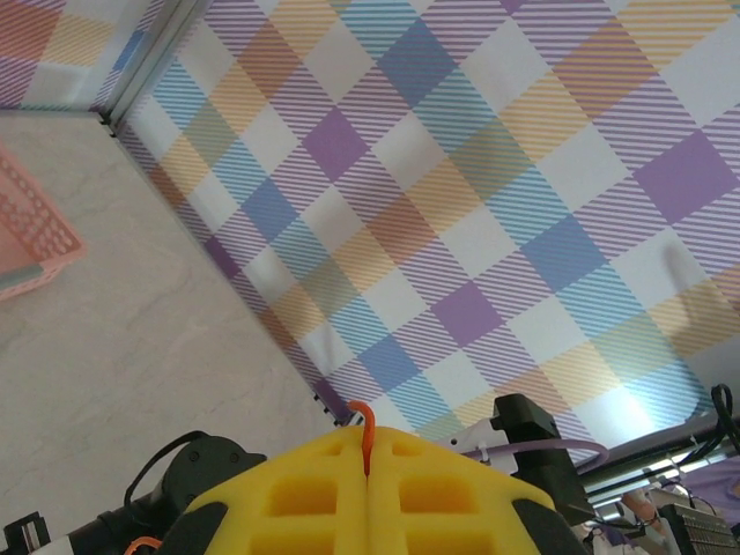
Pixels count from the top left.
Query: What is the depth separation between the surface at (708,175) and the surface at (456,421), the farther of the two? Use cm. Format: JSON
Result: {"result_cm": 24.1}
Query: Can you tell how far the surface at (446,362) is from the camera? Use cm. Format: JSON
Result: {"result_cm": 78.3}
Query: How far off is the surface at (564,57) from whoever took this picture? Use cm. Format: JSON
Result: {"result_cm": 58.7}
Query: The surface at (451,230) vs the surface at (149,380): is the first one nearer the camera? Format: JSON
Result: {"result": false}
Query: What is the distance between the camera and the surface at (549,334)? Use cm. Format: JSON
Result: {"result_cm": 70.6}
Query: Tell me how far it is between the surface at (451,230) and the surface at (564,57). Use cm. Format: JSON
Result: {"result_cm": 27.7}
